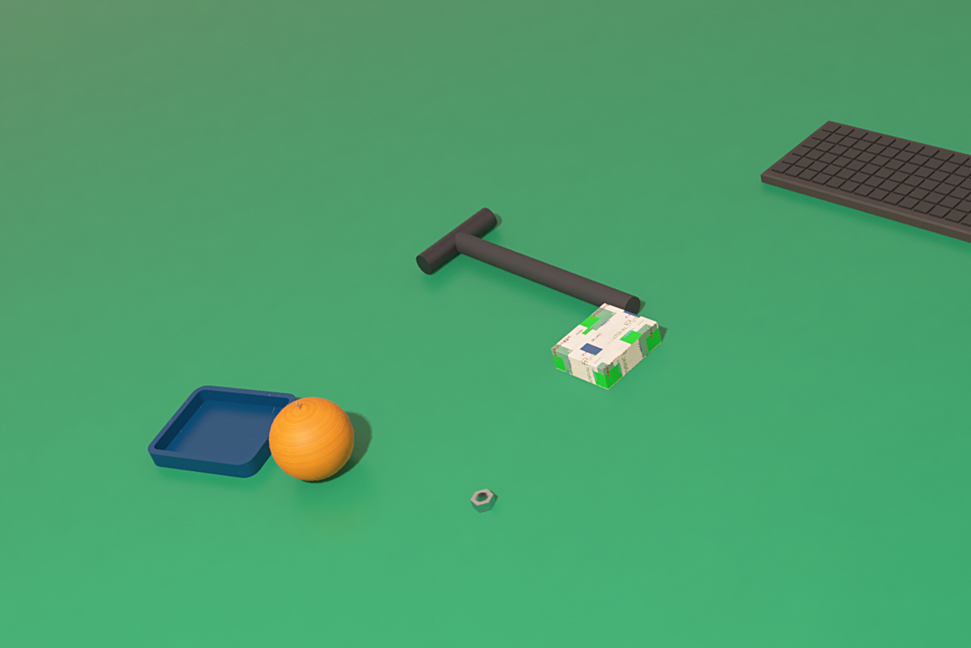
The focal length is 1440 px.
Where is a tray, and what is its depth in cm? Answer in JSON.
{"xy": [220, 432], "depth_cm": 154.2}
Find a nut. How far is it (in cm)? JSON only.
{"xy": [482, 497], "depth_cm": 135.3}
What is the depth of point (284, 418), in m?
1.409
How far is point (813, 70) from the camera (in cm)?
185.3
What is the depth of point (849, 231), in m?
1.553
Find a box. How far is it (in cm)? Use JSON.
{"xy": [606, 345], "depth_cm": 145.3}
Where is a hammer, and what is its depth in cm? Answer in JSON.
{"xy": [518, 264], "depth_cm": 162.2}
